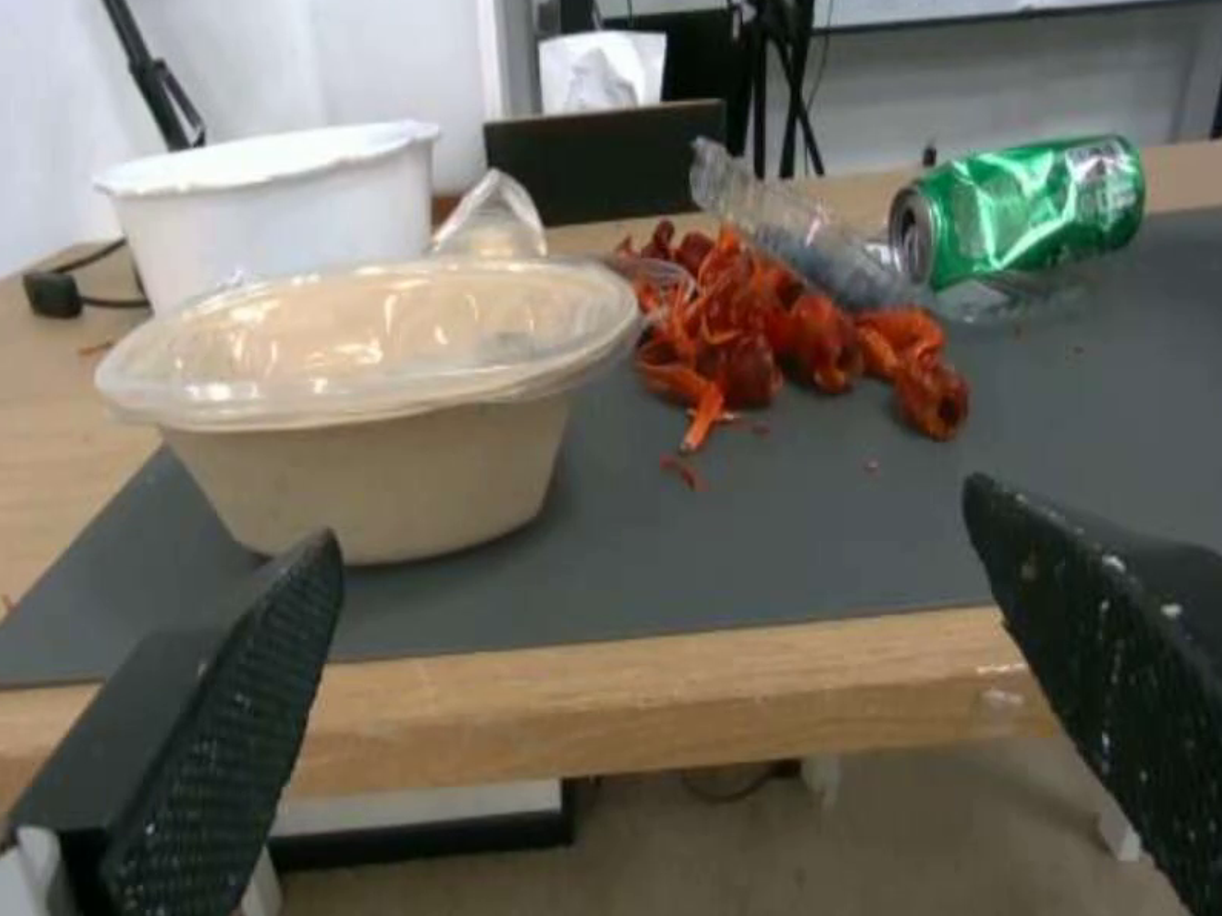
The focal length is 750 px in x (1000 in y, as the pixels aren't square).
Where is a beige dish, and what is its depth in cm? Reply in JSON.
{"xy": [371, 426], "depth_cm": 24.5}
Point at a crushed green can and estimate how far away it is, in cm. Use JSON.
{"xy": [1022, 206], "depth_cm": 45.9}
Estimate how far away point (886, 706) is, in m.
0.23
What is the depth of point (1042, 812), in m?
1.16
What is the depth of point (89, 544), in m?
0.33
